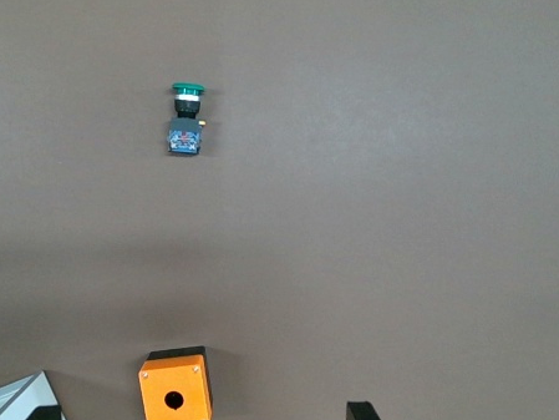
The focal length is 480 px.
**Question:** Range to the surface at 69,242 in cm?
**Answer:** Roughly 57 cm from the viewpoint.

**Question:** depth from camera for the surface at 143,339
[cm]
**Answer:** Around 59 cm.

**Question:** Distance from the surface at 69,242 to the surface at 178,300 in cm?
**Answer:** Around 15 cm.

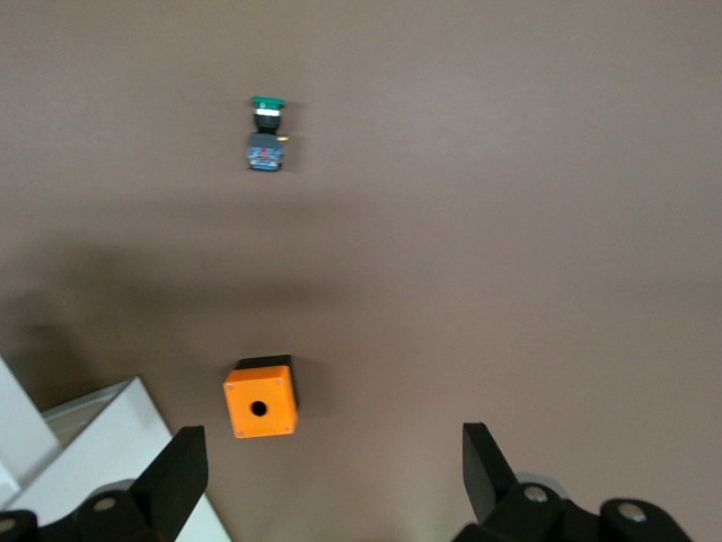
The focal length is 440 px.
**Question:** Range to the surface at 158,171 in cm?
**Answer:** Roughly 52 cm from the viewpoint.

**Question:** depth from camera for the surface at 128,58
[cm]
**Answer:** Around 49 cm.

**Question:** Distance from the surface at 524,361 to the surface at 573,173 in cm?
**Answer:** Around 25 cm.

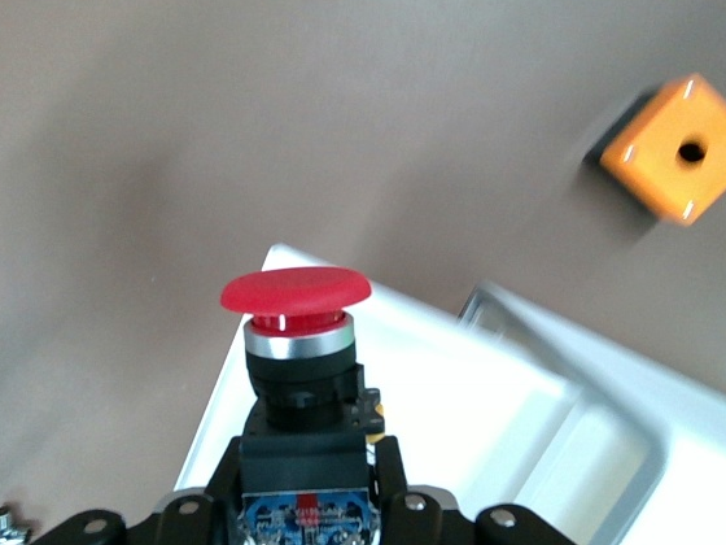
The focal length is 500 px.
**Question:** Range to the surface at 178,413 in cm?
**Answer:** Roughly 49 cm from the viewpoint.

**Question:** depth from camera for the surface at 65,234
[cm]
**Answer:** Around 45 cm.

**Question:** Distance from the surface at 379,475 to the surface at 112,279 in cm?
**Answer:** Around 41 cm.

